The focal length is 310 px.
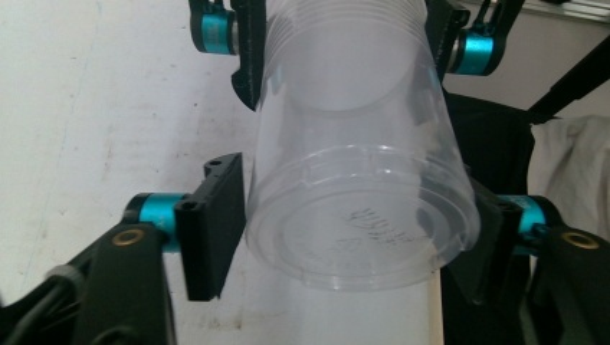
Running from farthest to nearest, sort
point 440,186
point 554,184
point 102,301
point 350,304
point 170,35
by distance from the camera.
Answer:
1. point 554,184
2. point 170,35
3. point 350,304
4. point 440,186
5. point 102,301

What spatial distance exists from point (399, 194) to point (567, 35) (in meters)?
1.392

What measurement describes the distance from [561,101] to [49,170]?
2.402ft

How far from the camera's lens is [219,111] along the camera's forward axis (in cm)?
27.0

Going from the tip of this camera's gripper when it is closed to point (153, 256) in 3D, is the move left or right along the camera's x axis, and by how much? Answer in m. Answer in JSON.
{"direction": "left", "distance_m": 0.042}

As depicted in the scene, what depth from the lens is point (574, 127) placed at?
420mm

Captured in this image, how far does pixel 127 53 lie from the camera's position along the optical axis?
280 mm

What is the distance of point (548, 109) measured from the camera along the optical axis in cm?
57.7

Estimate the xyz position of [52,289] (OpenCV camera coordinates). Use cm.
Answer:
(-5.2, 2.4, 6.4)

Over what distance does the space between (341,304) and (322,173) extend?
0.178 metres

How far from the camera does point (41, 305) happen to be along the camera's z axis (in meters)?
0.061

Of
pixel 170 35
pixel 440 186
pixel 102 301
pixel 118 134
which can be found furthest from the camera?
pixel 170 35

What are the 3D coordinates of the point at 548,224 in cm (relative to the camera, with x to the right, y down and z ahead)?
(6.2, 1.3, 7.9)

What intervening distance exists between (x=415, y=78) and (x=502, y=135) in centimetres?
37.9

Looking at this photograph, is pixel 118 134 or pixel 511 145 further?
pixel 511 145

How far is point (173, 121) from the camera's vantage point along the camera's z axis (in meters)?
0.265

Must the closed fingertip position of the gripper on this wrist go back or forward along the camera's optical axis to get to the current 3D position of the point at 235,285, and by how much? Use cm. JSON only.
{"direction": "forward", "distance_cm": 11.9}

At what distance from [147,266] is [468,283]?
0.267 feet

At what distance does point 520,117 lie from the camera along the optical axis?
432mm

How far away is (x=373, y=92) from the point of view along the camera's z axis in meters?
0.099

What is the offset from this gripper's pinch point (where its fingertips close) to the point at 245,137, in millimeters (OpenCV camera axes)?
(-60, -37, 151)

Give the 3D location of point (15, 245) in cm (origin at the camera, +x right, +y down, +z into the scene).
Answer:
(-21.6, 5.4, 23.1)

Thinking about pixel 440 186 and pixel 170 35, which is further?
pixel 170 35

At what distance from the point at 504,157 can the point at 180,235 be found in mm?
435

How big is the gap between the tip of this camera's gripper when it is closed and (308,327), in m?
0.156

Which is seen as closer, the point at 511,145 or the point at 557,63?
the point at 511,145

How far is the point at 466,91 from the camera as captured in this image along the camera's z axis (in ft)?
3.191
